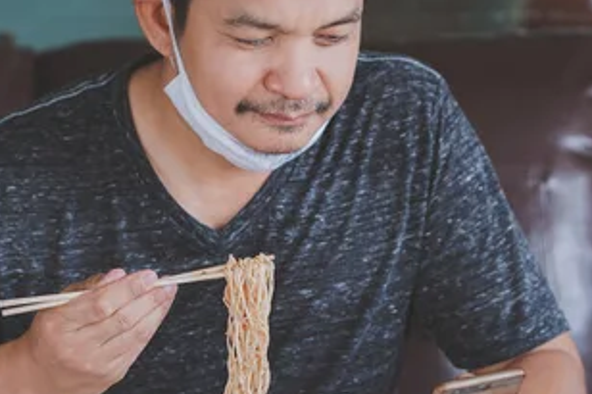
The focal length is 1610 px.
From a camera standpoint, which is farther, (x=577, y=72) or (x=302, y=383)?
(x=577, y=72)

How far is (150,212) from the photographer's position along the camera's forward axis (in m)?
2.07

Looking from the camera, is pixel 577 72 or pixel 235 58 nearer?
pixel 235 58

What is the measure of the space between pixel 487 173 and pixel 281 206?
294 millimetres

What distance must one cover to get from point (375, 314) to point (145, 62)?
1.52ft

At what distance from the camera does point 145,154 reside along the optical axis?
2.09 meters

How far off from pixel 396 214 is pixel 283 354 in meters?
0.24

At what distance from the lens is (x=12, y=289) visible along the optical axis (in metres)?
2.08

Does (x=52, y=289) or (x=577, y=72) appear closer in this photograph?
(x=52, y=289)

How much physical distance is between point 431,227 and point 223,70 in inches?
16.2

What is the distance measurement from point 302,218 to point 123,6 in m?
1.86

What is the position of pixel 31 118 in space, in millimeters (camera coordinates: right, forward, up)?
(-349, 2141, 104)

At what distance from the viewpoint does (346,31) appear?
188cm

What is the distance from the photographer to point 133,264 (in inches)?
81.5

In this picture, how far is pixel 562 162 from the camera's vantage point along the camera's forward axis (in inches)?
101

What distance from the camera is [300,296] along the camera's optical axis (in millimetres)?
2116

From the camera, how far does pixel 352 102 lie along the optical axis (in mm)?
2198

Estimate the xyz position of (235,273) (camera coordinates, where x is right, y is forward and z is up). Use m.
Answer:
(-0.07, 1.84, -0.09)

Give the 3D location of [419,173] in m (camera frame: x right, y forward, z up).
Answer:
(0.17, 2.16, 0.03)

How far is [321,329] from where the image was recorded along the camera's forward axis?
2126mm

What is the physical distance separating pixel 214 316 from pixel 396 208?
0.28 metres
